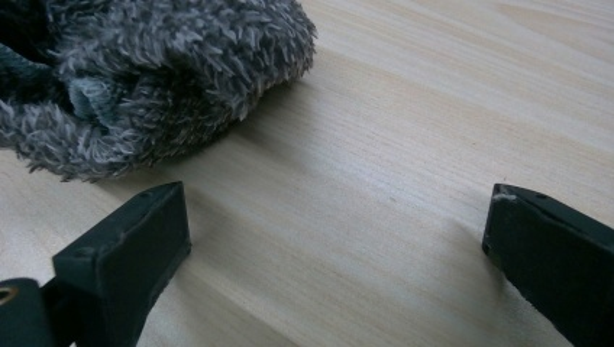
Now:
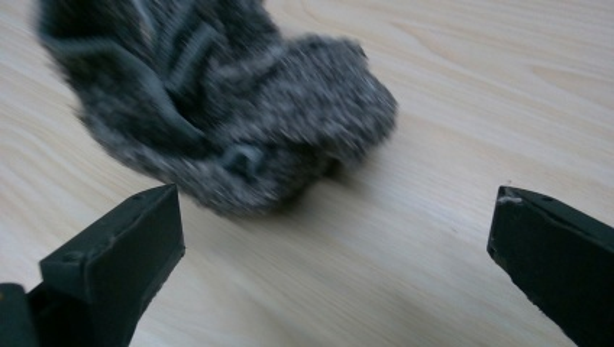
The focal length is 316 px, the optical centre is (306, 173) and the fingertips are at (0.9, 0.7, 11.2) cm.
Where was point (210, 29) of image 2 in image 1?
out of view
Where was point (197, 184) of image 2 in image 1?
[19, 134]
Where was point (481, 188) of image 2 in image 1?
[430, 147]
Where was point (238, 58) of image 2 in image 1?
out of view
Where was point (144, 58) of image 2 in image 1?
out of view
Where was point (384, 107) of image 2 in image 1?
[278, 18]
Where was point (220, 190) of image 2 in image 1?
[55, 142]
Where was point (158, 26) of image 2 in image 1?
out of view
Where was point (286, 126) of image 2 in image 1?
[126, 41]
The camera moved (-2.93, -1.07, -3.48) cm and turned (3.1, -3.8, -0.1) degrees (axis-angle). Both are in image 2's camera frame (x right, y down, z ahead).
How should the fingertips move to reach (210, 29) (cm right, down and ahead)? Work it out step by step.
In image 1: out of view, so can't triangulate
Estimated depth ≈ 12.5 cm
Right of the camera = (x - centre x) × depth / focal length = (210 - 306) × 12.5 / 316 = -3.8 cm
Down from the camera = (y - centre y) × depth / focal length = (29 - 173) × 12.5 / 316 = -5.7 cm
From the fingertips = (right, down, depth) - fingertips = (-3.8, -5.7, 12.5) - (0.9, 0.7, 11.2) = (-4.7, -6.4, 1.3) cm
Is that point where the fingertips would close? no
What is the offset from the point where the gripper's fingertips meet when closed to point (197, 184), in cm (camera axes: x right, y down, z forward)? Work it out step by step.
In image 1: (19, 134)
Lens distortion: small
With the camera's turn undone = (19, 134) rotated by (-3.1, 3.8, 0.1) degrees = (56, 152)
Disparity in x = 56 - 197 = -141 px
Pixels from centre = 56 - 306 = -250 px
Depth = (focal length × move right - pixels from centre × move ahead) / disparity = (316 × (-2.93) - (-250) × (-3.48)) / (-141) = (-925.88 - 870) / (-141) = -1795.88 / (-141) = 12.7 cm
Right of the camera = (x - centre x) × depth / focal length = (197 - 306) × 12.7 / 316 = -4.4 cm
Down from the camera = (y - centre y) × depth / focal length = (184 - 173) × 12.7 / 316 = 0.4 cm
From the fingertips = (right, down, depth) - fingertips = (-4.4, 0.4, 12.7) - (0.9, 0.7, 11.2) = (-5.3, -0.3, 1.5) cm
Is that point where the fingertips would close? no
